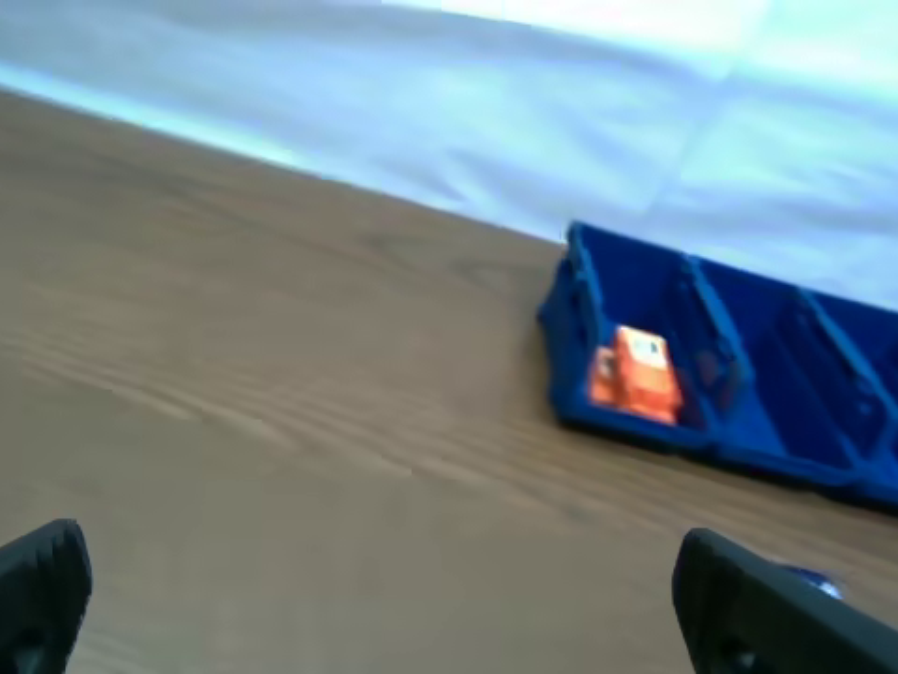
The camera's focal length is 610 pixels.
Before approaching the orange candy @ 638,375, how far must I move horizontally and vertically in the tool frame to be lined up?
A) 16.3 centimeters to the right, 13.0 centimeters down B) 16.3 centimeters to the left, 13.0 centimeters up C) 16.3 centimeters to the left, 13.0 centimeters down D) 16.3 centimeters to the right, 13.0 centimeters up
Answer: A) 16.3 centimeters to the right, 13.0 centimeters down
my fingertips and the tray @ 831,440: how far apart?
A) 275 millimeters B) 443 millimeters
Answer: B) 443 millimeters
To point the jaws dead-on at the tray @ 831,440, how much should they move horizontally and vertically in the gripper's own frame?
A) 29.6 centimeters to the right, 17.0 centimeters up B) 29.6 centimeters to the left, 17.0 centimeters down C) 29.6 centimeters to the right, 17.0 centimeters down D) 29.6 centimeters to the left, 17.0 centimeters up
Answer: C) 29.6 centimeters to the right, 17.0 centimeters down
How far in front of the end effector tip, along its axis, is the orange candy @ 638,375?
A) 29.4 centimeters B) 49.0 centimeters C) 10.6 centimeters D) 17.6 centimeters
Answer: A) 29.4 centimeters
